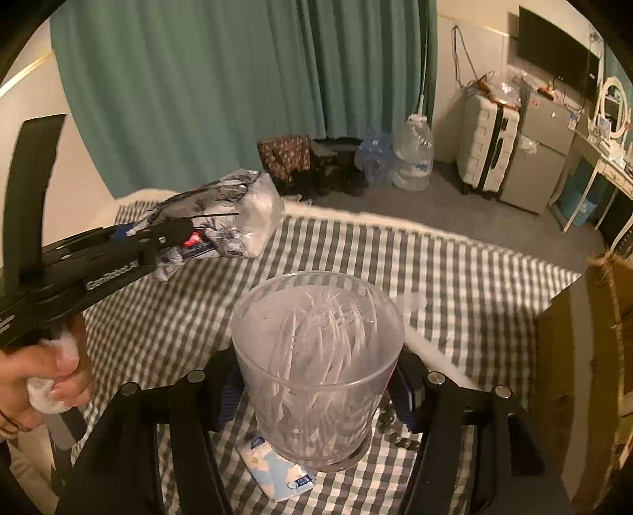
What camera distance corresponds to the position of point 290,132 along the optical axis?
1529 mm

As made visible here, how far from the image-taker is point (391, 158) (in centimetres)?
126.0

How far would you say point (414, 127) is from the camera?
42.11 inches

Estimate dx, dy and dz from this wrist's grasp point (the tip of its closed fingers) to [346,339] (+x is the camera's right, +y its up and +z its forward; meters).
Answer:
(0.009, 0.011, -0.046)

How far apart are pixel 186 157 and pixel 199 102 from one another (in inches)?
9.61

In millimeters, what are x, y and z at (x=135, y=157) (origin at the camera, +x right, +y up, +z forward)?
(-612, 365, 600)

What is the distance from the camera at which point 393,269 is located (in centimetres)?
29.8

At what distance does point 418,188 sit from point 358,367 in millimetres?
1448

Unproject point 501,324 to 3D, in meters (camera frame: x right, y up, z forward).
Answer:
(0.228, -0.072, 0.231)

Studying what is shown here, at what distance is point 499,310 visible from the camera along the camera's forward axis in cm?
24.2

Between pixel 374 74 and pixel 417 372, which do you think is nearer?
pixel 417 372

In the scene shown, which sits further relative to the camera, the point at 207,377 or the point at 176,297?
the point at 176,297

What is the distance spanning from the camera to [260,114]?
1.18 meters

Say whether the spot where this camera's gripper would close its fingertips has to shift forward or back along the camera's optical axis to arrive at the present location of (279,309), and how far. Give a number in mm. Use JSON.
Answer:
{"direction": "back", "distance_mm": 36}

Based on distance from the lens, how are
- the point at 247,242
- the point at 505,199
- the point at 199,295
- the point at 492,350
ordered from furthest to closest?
the point at 505,199
the point at 199,295
the point at 492,350
the point at 247,242

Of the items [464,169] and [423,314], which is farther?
[464,169]

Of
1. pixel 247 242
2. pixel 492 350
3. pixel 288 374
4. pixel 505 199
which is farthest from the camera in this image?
pixel 505 199

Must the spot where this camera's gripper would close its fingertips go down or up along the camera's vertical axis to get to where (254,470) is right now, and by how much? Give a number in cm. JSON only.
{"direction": "down", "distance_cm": 16.0}

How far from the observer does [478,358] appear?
0.22m

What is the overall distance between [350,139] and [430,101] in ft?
2.44

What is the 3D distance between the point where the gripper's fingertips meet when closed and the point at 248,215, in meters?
0.10

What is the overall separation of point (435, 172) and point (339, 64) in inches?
41.07

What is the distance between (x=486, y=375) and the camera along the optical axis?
0.20 m

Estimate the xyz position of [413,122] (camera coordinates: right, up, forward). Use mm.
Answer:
(511, 758, 1058)

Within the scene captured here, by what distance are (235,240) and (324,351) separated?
0.418ft

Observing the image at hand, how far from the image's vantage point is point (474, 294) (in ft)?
0.86

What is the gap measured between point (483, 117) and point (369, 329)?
1.43m
